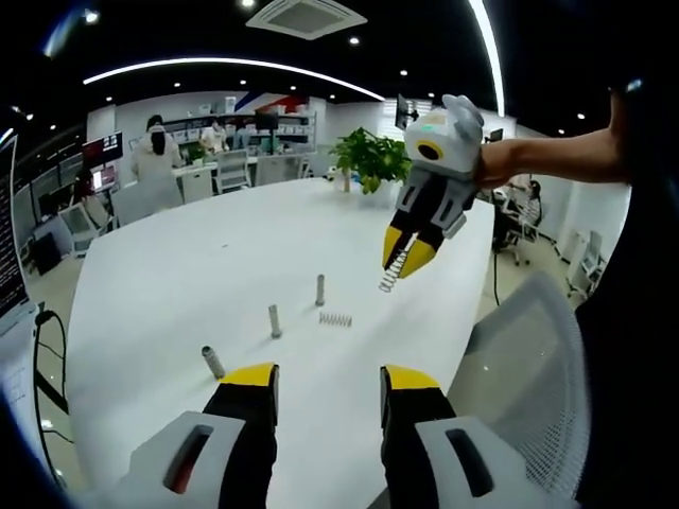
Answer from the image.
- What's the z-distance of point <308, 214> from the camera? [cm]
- 78.8 cm
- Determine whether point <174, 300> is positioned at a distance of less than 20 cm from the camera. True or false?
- false
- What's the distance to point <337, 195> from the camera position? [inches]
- 41.6 in
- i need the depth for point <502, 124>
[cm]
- 331.6 cm
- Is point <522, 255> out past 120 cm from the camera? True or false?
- true
